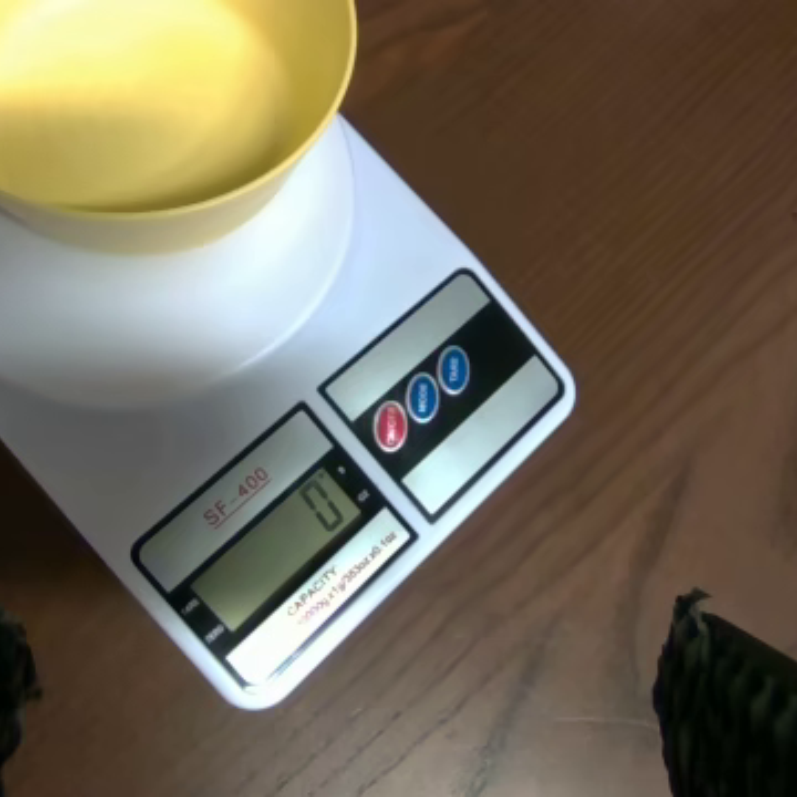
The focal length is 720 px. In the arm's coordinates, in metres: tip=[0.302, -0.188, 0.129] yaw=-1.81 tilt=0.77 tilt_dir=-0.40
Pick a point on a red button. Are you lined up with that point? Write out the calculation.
Red button: at (392, 421)
Going straight down, the gripper lands at: (286, 636)
Error right in the image ~ 0.031 m
Error up in the image ~ 0.064 m
Image right, in the arm's axes = (cos(yaw), sin(yaw)) = (cos(-1.81), sin(-1.81)) = (-0.237, -0.972)
Image up, in the arm's axes = (-sin(yaw), cos(yaw)) = (0.972, -0.237)
Move = error right * image right + error up * image up = 0.031 * (-0.237, -0.972) + 0.064 * (0.972, -0.237) = (0.055, -0.045) m
Goal = tip + move = (0.302, -0.188) + (0.055, -0.045) = (0.357, -0.233) m
Distance to move = sqrt(0.055**2 + (-0.045)**2) = 0.071 m
Lined up (within 0.02 m)? 0.071 >= 0.02, so no
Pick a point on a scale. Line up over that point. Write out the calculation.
Scale: at (268, 397)
Going straight down, the gripper lands at: (286, 636)
Error right in the image ~ -0.008 m
Error up in the image ~ 0.068 m
Image right, in the arm's axes = (cos(yaw), sin(yaw)) = (cos(-1.81), sin(-1.81)) = (-0.237, -0.972)
Image up, in the arm's axes = (-sin(yaw), cos(yaw)) = (0.972, -0.237)
Move = error right * image right + error up * image up = -0.008 * (-0.237, -0.972) + 0.068 * (0.972, -0.237) = (0.068, -0.008) m
Goal = tip + move = (0.302, -0.188) + (0.068, -0.008) = (0.370, -0.196) m
Distance to move = sqrt(0.068**2 + (-0.008)**2) = 0.068 m
Lined up before the move (within 0.02 m)? 0.068 >= 0.02, so no
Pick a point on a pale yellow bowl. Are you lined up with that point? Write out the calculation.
Pale yellow bowl: at (127, 114)
Going straight down, the gripper lands at: (286, 636)
Error right in the image ~ -0.054 m
Error up in the image ~ 0.147 m
Image right, in the arm's axes = (cos(yaw), sin(yaw)) = (cos(-1.81), sin(-1.81)) = (-0.237, -0.972)
Image up, in the arm's axes = (-sin(yaw), cos(yaw)) = (0.972, -0.237)
Move = error right * image right + error up * image up = -0.054 * (-0.237, -0.972) + 0.147 * (0.972, -0.237) = (0.156, 0.018) m
Goal = tip + move = (0.302, -0.188) + (0.156, 0.018) = (0.458, -0.170) m
Distance to move = sqrt(0.156**2 + 0.018**2) = 0.157 m
Lined up (within 0.02 m)? 0.157 >= 0.02, so no
